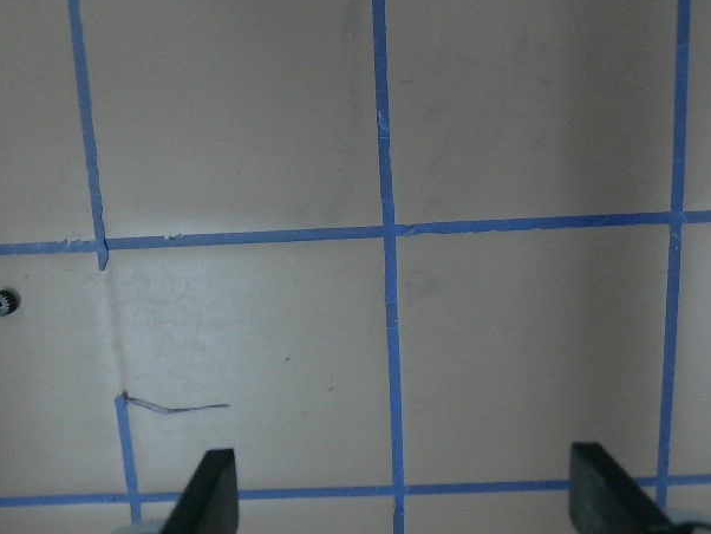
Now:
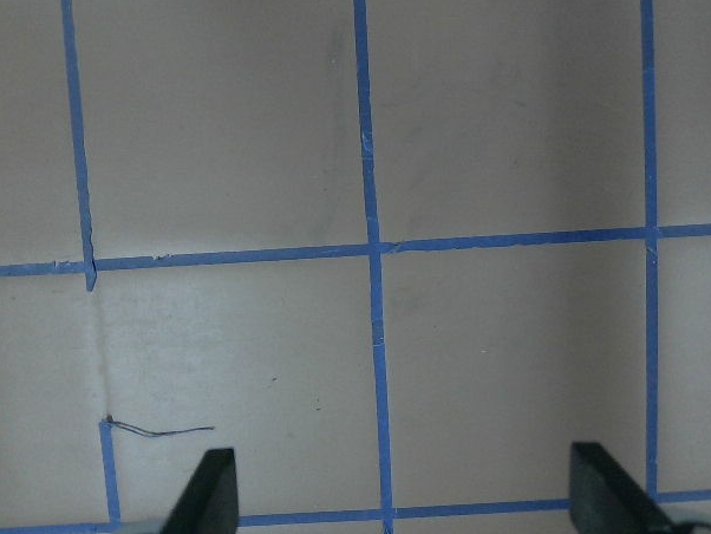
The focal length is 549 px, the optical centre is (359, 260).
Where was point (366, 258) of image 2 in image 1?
[381, 240]
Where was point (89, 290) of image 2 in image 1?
[101, 269]
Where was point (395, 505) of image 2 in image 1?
[406, 482]
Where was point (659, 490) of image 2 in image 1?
[670, 473]
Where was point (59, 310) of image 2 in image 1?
[73, 288]
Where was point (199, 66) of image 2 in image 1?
[209, 39]
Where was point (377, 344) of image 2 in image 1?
[390, 326]
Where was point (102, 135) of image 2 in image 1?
[110, 111]
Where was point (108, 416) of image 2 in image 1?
[123, 392]
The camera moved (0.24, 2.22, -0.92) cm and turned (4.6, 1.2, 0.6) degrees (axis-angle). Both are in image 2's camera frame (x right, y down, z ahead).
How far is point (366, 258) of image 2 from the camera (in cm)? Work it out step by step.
Match in image 1: (381, 240)
Lens distortion: small
Without the rotation = (381, 240) rotated by (-4.6, -1.2, -0.6) degrees = (370, 284)
Shift in y = 284 - 258 = 26 px
Pixels from centre = 284 - 260 = 24 px
Depth = (focal length · move down - pixels from centre · move ahead) / shift = (549 · 2.22 - 24 · (-0.92)) / 26 = (1218.78 - (-22.08)) / 26 = 1240.86 / 26 = 47.7 cm
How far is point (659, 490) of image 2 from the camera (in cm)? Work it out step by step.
Match in image 1: (670, 473)
Lens distortion: small
Without the rotation = (670, 473) rotated by (-4.6, -1.2, -0.6) degrees = (668, 519)
Shift in y = 519 - 490 = 29 px
Pixels from centre = 519 - 260 = 259 px
Depth = (focal length · move down - pixels from centre · move ahead) / shift = (549 · 2.22 - 259 · (-0.92)) / 29 = (1218.78 - (-238.28)) / 29 = 1457.06 / 29 = 50.2 cm
